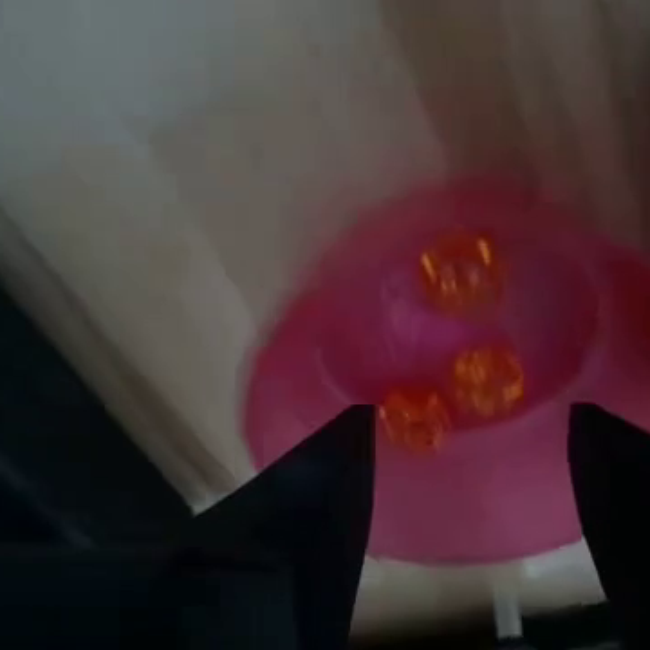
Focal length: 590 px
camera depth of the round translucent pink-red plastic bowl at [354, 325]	18 centimeters
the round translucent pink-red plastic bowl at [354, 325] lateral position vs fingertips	left 3 centimeters
